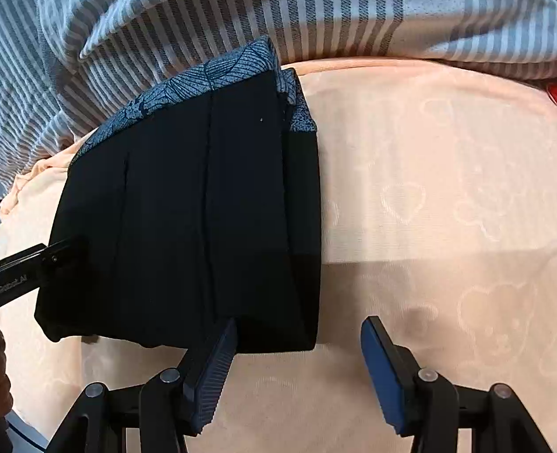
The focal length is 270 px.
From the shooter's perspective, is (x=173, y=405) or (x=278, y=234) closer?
(x=173, y=405)

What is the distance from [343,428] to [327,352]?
54 mm

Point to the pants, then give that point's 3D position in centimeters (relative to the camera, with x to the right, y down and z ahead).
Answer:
(190, 235), at (-4.9, 0.5, 14.7)

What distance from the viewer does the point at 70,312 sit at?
6.05 inches

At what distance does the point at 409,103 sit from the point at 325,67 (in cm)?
8.4

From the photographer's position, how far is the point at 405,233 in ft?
0.545

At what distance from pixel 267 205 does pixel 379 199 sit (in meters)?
0.085

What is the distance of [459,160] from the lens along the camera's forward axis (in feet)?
0.556

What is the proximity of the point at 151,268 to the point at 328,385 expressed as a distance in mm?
130

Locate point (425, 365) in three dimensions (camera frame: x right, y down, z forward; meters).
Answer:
(0.089, 0.084, 0.134)

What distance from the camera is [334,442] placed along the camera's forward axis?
0.134 meters

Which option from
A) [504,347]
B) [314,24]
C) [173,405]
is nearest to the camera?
[173,405]

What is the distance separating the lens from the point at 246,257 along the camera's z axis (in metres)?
0.135

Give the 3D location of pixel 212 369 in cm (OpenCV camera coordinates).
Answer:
(-2.4, 4.9, 8.4)

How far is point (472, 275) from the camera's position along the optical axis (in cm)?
14.2

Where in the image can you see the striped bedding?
[261,9]

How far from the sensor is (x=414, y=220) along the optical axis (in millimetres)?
167

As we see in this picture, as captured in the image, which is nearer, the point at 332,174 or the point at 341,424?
the point at 341,424

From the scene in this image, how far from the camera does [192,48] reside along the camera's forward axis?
0.672 feet
